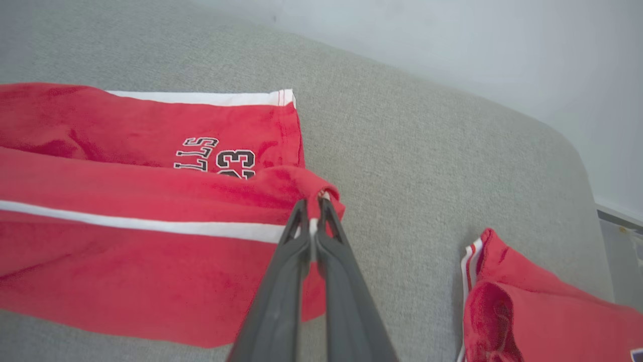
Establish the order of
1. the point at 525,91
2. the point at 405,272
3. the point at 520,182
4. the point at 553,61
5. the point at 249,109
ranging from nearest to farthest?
the point at 405,272
the point at 249,109
the point at 520,182
the point at 553,61
the point at 525,91

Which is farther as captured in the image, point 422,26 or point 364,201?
point 422,26

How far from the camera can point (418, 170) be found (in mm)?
248

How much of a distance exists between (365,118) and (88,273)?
0.883 feet

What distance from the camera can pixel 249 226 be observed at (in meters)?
0.154

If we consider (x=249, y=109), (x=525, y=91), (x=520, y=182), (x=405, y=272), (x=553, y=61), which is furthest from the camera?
(x=525, y=91)

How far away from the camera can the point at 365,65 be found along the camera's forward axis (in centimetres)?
30.7

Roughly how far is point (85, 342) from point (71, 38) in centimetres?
30.1

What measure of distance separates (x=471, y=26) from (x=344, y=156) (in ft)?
1.177

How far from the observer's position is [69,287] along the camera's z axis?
0.516 feet

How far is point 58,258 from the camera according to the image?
15.8 cm

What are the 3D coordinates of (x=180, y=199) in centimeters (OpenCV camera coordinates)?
(-9.3, -0.1, 16.0)

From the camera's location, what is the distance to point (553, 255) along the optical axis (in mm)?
246

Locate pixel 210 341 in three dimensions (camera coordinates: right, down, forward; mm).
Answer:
(-79, 100, 171)

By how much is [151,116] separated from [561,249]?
43.3 cm

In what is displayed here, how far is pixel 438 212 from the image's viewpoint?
0.768 ft

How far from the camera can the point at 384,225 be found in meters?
0.219

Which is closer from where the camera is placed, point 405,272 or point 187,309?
point 187,309

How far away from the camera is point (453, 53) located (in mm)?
431

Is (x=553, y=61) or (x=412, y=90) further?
(x=553, y=61)

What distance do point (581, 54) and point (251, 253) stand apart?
22.90 inches

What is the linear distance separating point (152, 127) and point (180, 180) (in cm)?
9.0

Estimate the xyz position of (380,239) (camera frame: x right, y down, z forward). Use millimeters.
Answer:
(52, 34, 214)
